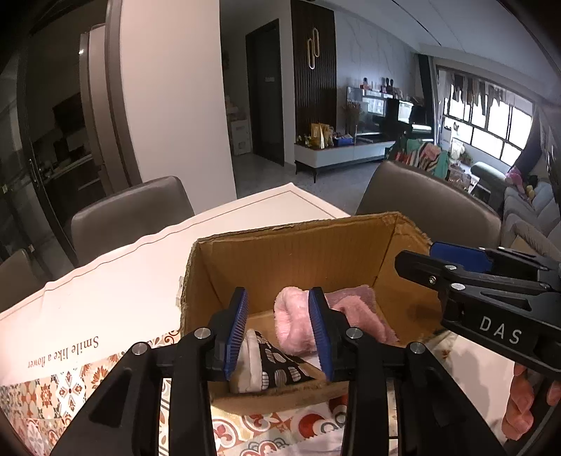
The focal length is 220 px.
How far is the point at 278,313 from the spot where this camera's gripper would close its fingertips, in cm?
12.6

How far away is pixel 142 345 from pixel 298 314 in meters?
0.17

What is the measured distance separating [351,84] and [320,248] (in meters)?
3.07

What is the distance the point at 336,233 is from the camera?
221mm

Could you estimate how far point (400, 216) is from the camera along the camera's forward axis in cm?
21.8

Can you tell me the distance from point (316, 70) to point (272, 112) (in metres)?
0.86

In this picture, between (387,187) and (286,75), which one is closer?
(387,187)

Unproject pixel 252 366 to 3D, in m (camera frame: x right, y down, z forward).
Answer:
(-0.022, 0.109, 0.162)

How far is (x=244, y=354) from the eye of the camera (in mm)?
176

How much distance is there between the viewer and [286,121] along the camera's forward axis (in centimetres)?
234.8

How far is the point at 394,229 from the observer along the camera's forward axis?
9.17 inches

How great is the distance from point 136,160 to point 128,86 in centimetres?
44.3

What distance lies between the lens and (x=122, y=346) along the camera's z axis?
24.1 centimetres

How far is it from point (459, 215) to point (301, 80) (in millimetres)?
2347

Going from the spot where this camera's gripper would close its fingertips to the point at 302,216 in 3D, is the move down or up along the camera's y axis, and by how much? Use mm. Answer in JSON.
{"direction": "up", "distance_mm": 87}

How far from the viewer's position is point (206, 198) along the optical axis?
4.462 ft

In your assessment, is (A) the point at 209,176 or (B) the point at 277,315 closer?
(B) the point at 277,315

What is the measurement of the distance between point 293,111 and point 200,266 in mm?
2465

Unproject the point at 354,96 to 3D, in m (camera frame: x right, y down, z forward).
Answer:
(1.035, -1.915, 2.317)

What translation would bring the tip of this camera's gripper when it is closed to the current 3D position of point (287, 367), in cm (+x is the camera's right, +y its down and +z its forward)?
(0.9, 8.1, 4.0)

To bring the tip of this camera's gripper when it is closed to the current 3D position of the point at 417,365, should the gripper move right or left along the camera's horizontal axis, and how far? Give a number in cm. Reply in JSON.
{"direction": "right", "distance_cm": 5.1}

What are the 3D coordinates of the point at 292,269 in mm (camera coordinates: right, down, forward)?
(17, 35, 241)

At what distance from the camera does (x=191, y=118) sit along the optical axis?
102.6 centimetres

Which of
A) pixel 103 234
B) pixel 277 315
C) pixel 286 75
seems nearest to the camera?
pixel 277 315

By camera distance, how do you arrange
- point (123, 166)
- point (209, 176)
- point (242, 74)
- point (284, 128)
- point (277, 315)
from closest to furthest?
point (277, 315), point (123, 166), point (209, 176), point (284, 128), point (242, 74)

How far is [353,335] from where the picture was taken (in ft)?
0.25

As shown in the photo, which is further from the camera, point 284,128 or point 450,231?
point 284,128
